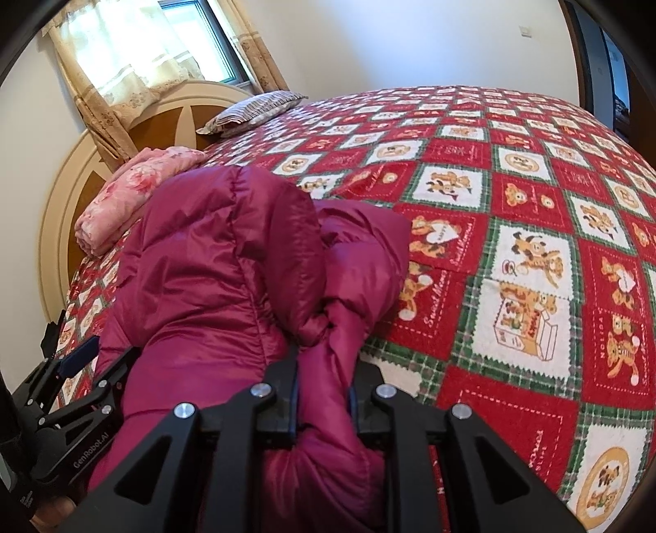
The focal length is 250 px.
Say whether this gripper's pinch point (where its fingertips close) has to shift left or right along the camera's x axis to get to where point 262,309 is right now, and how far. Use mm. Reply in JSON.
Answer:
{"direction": "left", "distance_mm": 31}

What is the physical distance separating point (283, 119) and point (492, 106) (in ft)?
3.000

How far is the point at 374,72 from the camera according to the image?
1.500 m

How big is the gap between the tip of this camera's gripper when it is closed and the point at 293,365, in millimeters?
41

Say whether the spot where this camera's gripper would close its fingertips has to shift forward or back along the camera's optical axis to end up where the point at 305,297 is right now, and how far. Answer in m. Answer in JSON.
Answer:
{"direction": "back", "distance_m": 0.026}

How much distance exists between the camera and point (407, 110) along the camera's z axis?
0.519 m

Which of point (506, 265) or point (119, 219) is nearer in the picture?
point (506, 265)

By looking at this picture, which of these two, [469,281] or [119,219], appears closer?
[469,281]

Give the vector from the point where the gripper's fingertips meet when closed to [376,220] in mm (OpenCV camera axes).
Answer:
(30, -70, 7)

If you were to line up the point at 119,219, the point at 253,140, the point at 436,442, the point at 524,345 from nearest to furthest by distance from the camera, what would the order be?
the point at 436,442, the point at 524,345, the point at 119,219, the point at 253,140

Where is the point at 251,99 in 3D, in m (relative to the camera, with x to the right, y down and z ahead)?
(-0.400, -1.038, 1.135)

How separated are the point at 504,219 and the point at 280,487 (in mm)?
250

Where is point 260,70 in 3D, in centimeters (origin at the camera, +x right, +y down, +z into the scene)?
(-43.5, -152.4, 131.9)

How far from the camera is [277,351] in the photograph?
0.117 m

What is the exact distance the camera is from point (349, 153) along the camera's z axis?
1.286ft

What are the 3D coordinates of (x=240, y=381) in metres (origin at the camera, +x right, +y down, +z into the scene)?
(-0.035, 0.045, 0.101)

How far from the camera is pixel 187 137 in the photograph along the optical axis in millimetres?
1128

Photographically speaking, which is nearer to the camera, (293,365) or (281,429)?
(281,429)

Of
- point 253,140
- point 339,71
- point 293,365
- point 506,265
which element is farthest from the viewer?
point 339,71

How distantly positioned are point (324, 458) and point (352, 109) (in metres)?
0.868

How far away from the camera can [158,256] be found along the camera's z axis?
130 mm

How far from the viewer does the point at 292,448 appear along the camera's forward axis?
6.6 centimetres

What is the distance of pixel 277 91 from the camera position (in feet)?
4.031

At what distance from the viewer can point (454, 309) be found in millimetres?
145

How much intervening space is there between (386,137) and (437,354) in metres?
0.404

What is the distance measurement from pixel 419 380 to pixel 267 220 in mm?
121

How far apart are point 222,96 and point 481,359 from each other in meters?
1.797
